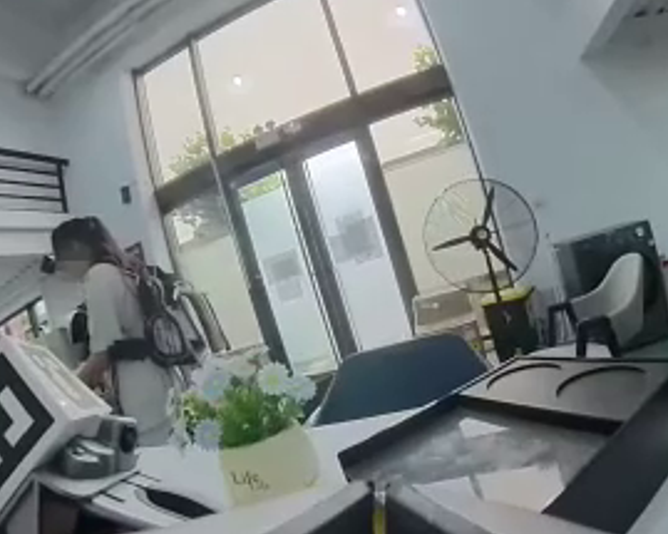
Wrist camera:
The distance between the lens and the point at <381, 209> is 138.9in.
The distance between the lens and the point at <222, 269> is 161.4in.
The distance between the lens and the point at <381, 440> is 12.7in.
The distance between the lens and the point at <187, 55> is 166.9in.
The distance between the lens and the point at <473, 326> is 100.9in.
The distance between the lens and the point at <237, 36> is 159.1in.
